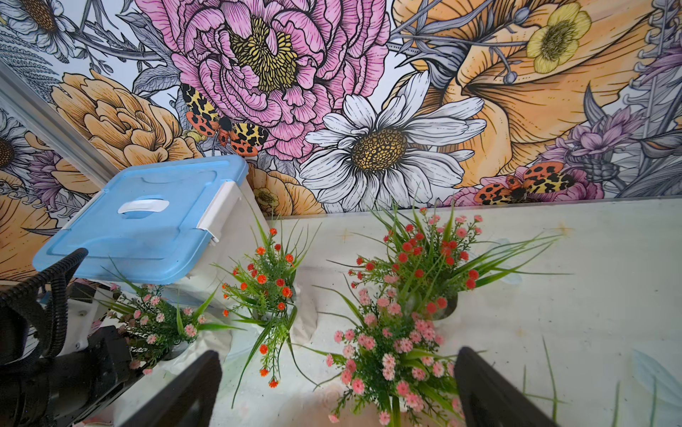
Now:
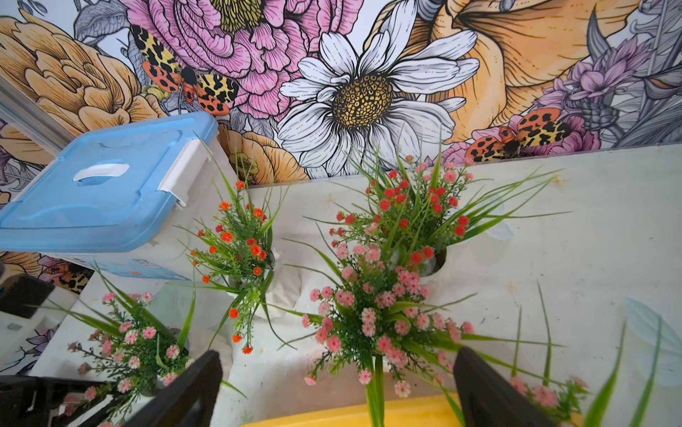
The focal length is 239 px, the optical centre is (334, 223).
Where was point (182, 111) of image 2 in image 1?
[215, 151]
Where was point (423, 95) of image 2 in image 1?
[435, 147]
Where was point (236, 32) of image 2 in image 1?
[271, 91]
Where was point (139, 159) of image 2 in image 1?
[178, 197]
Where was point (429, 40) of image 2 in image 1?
[440, 103]
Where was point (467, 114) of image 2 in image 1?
[476, 163]
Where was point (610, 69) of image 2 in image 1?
[607, 132]
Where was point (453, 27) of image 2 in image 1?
[462, 94]
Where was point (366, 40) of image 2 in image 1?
[385, 102]
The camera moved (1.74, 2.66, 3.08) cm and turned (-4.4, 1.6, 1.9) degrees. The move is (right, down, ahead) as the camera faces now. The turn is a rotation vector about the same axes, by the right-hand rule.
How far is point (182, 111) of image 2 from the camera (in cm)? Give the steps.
In image 1: (215, 151)
Lens distortion: small, but non-square pixels can throw off triangulation
Depth by eye ≈ 43.5 cm
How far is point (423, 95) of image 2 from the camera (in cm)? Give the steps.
In image 1: (435, 147)
Lens distortion: small, but non-square pixels can throw off triangulation
Depth by eye ≈ 36.7 cm
